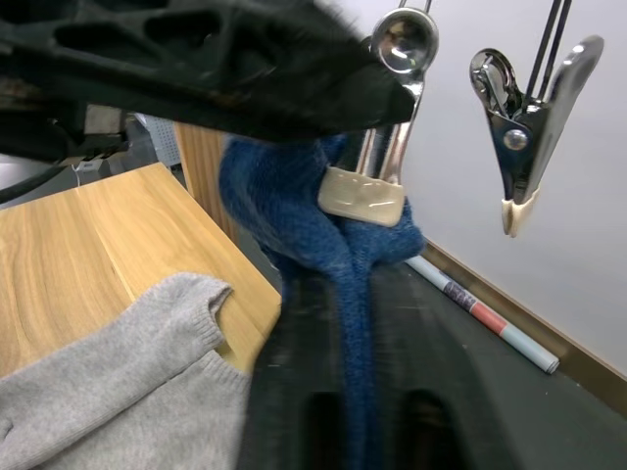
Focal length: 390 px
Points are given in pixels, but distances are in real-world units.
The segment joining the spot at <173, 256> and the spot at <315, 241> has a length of 32.9 cm.
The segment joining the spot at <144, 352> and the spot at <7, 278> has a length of 19.1 cm.
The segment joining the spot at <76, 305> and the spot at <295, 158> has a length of 33.2 cm.
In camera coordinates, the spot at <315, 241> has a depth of 8.2 cm.
